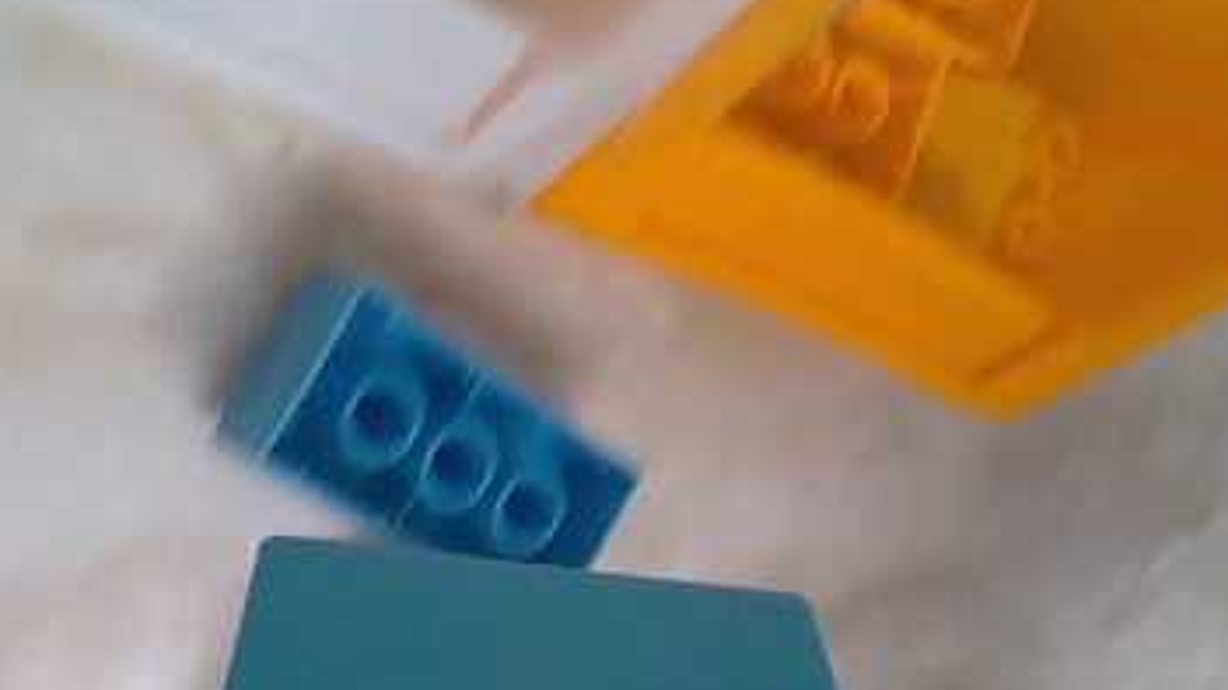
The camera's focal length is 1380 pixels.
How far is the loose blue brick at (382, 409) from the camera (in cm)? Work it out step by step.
Real size ~ 6.6 cm
Edges: (261, 340), (604, 537)
Size in the image = sqrt((604 - 261)**2 + (537 - 340)**2) = 396 px
Distance from the camera = focal length * real size / size in the image = 1380 * 6.6 / 396 = 23.0 cm
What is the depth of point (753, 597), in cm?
7.9
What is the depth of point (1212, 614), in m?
0.374
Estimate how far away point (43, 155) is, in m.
0.198
